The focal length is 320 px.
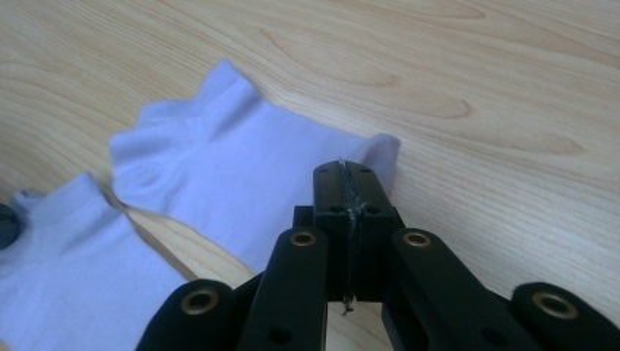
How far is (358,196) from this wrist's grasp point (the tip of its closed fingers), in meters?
0.029

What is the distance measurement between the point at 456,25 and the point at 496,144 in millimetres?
79

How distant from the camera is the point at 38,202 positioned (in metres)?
0.178

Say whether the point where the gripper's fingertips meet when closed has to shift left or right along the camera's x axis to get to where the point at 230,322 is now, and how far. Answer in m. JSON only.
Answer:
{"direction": "left", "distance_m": 0.023}

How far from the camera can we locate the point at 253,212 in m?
0.162

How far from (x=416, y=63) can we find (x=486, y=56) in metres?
0.037

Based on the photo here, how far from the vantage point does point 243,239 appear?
15.9 cm

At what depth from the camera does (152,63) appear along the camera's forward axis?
21.7 centimetres

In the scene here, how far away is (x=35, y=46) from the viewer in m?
0.247

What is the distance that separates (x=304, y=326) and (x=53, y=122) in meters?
0.245

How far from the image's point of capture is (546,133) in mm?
152

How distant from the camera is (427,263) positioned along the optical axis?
6.5cm

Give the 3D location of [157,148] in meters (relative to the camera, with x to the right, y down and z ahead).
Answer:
(-0.087, -0.016, 0.181)

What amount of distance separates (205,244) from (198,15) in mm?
166

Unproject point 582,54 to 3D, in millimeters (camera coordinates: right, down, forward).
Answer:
(142, -63, 164)

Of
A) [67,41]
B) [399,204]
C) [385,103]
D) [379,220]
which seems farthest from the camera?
[67,41]

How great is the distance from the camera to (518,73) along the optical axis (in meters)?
0.166

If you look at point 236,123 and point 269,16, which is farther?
point 269,16

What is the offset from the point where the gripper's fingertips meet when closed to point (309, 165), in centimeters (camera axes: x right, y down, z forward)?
(-0.9, -1.4, 5.3)

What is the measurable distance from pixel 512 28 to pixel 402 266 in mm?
178

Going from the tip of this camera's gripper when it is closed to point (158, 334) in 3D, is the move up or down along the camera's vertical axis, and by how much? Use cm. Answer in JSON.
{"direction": "down", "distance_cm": 1.7}

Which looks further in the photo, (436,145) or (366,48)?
(366,48)

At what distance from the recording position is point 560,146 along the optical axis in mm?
148

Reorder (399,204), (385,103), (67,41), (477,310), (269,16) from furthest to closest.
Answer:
1. (67,41)
2. (269,16)
3. (385,103)
4. (399,204)
5. (477,310)

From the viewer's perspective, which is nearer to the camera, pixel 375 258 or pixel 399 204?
pixel 375 258

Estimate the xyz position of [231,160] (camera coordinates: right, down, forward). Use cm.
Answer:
(-4.2, -0.9, 17.2)

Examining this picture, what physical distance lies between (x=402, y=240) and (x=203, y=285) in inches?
1.73
